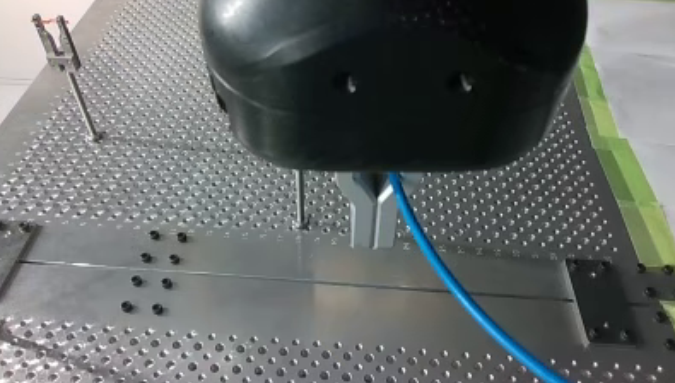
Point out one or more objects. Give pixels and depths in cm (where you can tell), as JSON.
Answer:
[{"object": "clips", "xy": [58, 60], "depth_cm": 58.1}, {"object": "blue cable", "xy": [465, 298]}]

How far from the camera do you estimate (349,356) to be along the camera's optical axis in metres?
0.487

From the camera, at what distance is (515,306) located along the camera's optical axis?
528mm

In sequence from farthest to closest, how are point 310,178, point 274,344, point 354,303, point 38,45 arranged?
point 38,45 → point 310,178 → point 354,303 → point 274,344

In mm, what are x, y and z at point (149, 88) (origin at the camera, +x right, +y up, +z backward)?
(-270, 149, -750)

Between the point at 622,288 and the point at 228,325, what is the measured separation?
0.411m

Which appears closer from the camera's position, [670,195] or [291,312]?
[291,312]

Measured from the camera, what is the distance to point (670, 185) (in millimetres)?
667

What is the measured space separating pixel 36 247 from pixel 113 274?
3.79 inches

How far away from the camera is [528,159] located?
2.230ft

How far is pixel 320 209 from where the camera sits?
0.605 m

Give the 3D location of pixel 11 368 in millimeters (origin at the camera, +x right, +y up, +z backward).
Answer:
(-293, -159, -462)

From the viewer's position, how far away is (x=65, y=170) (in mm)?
632

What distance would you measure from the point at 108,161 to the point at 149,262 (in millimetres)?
172

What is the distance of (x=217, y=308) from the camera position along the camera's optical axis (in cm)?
51.1

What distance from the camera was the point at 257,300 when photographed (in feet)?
1.707

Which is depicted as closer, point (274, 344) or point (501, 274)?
point (274, 344)

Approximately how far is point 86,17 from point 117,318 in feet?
1.961
